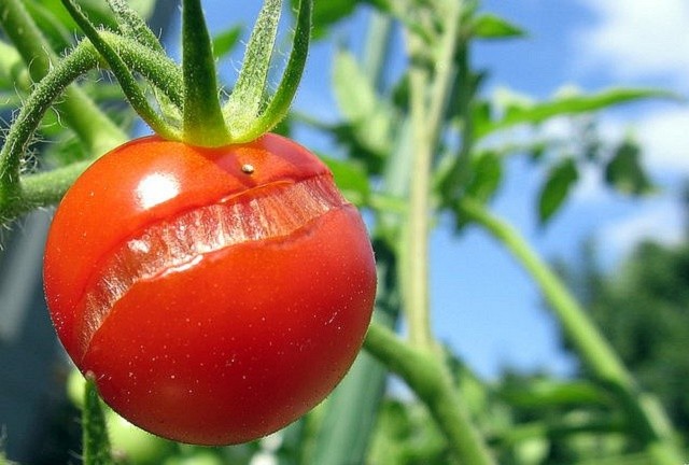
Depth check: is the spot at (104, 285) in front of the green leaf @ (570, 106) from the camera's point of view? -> yes
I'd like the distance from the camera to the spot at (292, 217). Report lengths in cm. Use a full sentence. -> From the viewpoint of this photo, the spot at (292, 217) is 25.6 cm away.
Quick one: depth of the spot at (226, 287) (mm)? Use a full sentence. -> In this image, the depth of the spot at (226, 287) is roughly 247 mm.
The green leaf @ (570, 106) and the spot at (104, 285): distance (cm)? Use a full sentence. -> The distance of the green leaf @ (570, 106) from the spot at (104, 285) is about 27.1 cm.
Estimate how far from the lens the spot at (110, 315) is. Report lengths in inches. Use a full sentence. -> The depth of the spot at (110, 315) is 9.9 in.
